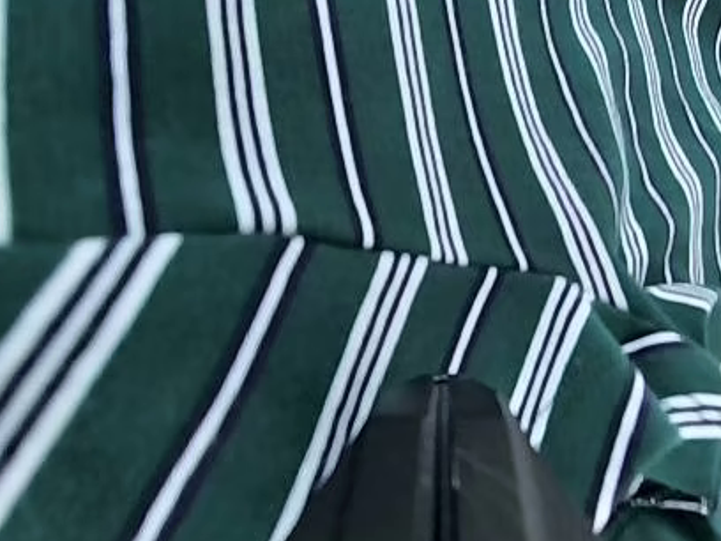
<question>Find the distance between the spot at pixel (675, 34) and the spot at pixel (257, 161). Measure in millimetres. Tell me briefly.</question>
<answer>Roughly 206 mm in a straight line.</answer>
<question>Tell me the distance from the viewpoint to the spot at pixel (9, 98). Measure in millimetres. Tell me briefly.</question>
<answer>81 mm from the camera.</answer>
<question>Camera-to-spot at pixel (698, 444) range in millimetres? Tell me briefly.</question>
<answer>106 mm or so.</answer>
<question>Need to know the nearer one: the spot at pixel (675, 34) or the spot at pixel (69, 237). Tell me briefly.</question>
<answer>It's the spot at pixel (69, 237).</answer>
<question>is the camera less than 60 mm away from the spot at pixel (412, 55)
(Y/N)</question>
<answer>N</answer>
<question>Work out how far the spot at pixel (225, 361) is from the camera's viewpoint. Measure in millimetres. Tell me briefly.</question>
<answer>83 mm, roughly.</answer>
<question>In this picture, how far from the camera is the spot at pixel (257, 161) in millimetres? Tell me briefly.</question>
<answer>It's about 101 mm away.</answer>
